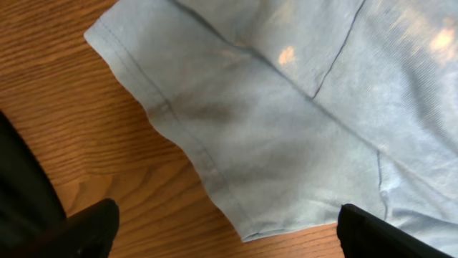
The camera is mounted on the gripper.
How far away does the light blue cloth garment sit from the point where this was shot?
0.155 m
